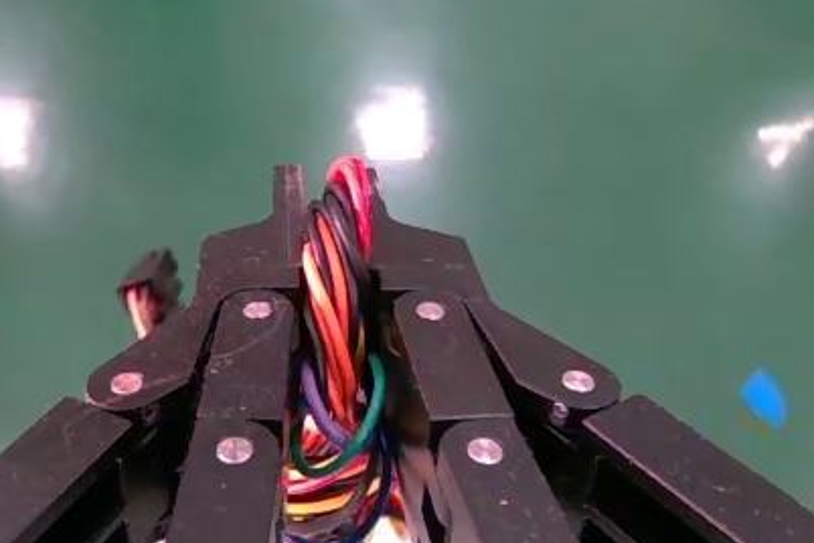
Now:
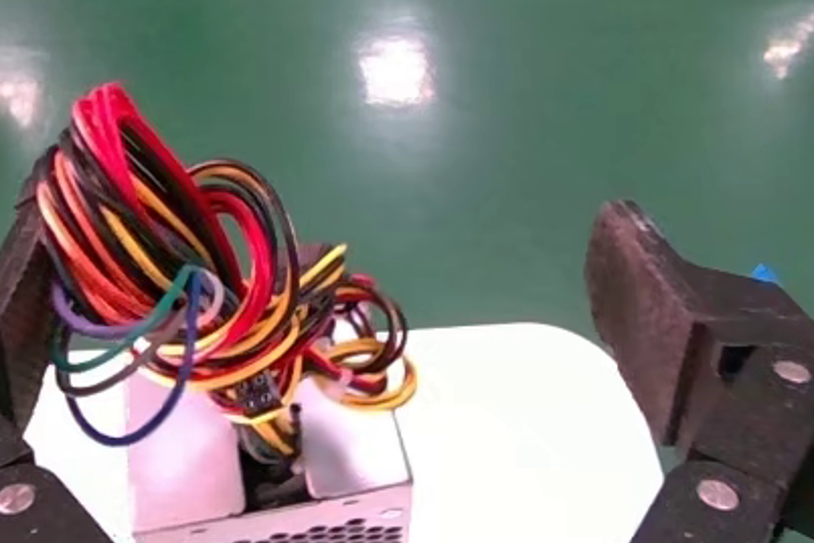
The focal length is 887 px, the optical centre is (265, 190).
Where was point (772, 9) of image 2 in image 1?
[770, 107]
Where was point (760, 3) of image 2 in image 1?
[758, 100]
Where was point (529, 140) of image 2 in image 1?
[531, 226]
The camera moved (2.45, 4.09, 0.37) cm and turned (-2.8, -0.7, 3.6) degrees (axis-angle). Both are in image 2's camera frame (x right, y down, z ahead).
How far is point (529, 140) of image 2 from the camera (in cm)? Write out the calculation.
Same point in image 1: (531, 226)
Lens distortion: small
Without the rotation = (531, 226) rotated by (2.8, 0.7, -3.6) degrees = (543, 166)
Parallax in y = 166 - 140 = 26 px
Pixels from centre = 166 - 190 = -24 px
Depth = (focal length * move down - pixels from centre * move ahead) / parallax = (887 * 4.09 - (-24) * 0.37) / 26 = (3627.83 - (-8.88)) / 26 = 3636.71 / 26 = 139.9 cm
